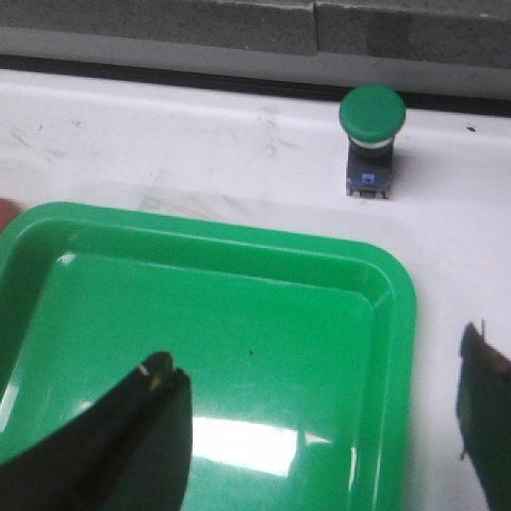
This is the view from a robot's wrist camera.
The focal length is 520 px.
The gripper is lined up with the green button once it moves 30mm right and 37mm up.
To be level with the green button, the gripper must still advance 211mm.
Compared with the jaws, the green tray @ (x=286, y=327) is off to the left.
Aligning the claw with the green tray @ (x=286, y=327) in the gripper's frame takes 19mm left and 93mm down.
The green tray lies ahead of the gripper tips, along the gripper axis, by 189mm.
